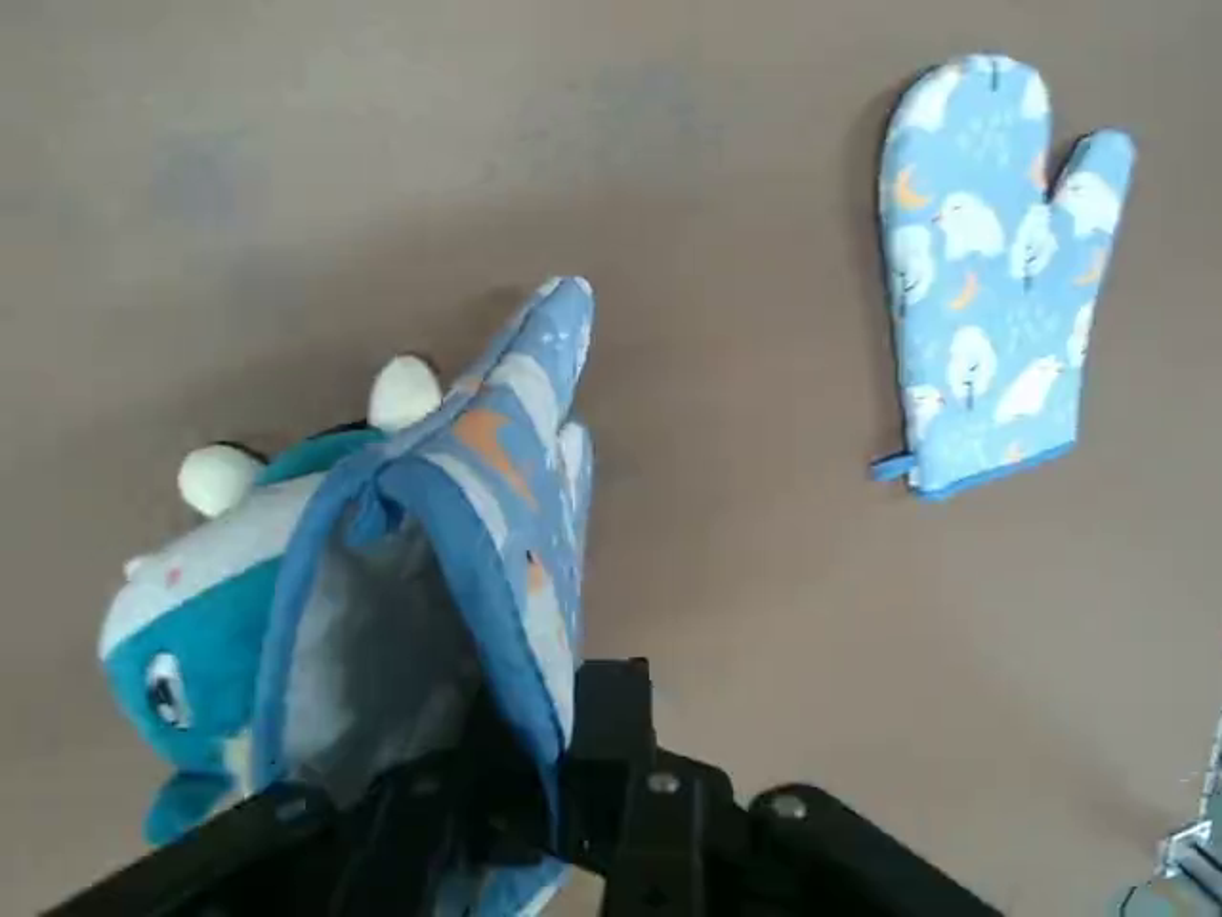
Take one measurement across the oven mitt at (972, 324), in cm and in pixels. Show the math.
Physical span: about 25.6 cm
Edge pixels: (937, 497), (1027, 65)
Span in the image = sqrt((1027 - 937)^2 + (497 - 65)^2) = 441 px
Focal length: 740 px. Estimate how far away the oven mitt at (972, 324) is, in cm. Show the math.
Distance from the camera = focal length * physical span / span in the image = 740 * 25.6 / 441 = 43.0 cm
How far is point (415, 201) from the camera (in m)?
0.356
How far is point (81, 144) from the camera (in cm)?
31.2
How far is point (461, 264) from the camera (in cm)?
37.3
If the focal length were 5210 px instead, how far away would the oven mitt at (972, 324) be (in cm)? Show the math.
Distance from the camera = focal length * physical span / span in the image = 5210 * 25.6 / 441 = 302.4 cm
